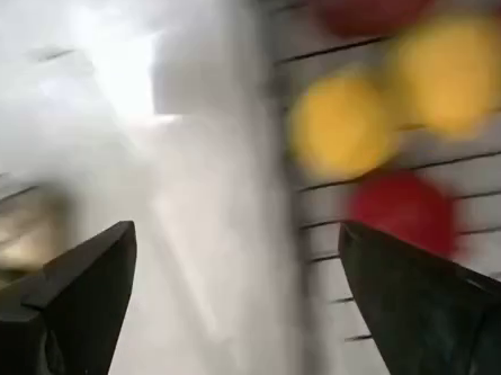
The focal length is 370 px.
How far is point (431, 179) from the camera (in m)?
0.248
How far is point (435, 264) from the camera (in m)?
0.075
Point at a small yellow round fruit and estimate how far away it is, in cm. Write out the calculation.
Position in the image: (454, 67)
Endpoints: (453, 16), (453, 139)
Size in pixels = 139 − 16 = 123 px
Actual size ≈ 6.3 cm
Depth = focal length × actual size ÷ size in pixels = 370 × 6.3 ÷ 123 = 19.0 cm
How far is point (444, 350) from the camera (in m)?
0.066
